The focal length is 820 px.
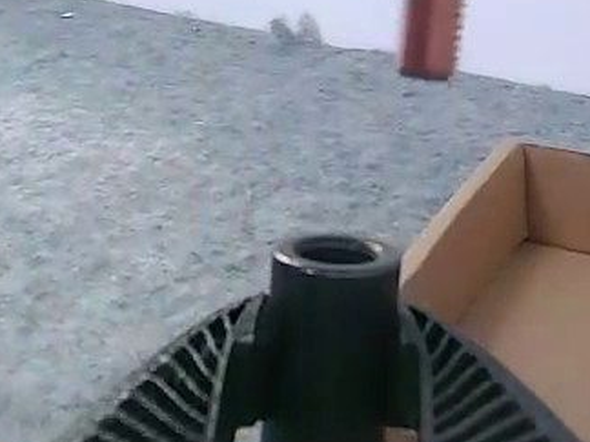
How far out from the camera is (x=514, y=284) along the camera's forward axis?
10.93 inches

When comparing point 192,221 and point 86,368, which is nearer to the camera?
point 86,368

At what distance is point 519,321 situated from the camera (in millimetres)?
261

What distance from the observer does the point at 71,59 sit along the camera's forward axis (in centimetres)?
50.0

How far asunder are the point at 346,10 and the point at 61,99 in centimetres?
17.6

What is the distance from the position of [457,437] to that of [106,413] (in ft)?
0.131

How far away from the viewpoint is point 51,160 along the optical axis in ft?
1.247

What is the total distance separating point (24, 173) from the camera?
14.54 inches

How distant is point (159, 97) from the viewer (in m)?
0.443

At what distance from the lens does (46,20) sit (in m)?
0.570

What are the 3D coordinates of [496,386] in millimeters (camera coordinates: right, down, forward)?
(25, 20, 101)

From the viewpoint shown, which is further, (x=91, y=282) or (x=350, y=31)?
(x=350, y=31)

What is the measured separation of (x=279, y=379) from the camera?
0.120 m

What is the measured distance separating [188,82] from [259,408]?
0.361 m

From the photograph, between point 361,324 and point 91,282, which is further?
point 91,282

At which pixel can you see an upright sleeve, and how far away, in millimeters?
[326,395], 117 millimeters

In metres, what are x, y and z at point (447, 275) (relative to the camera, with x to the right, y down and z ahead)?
(0.045, 0.016, 0.240)

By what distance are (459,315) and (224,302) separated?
0.078 metres
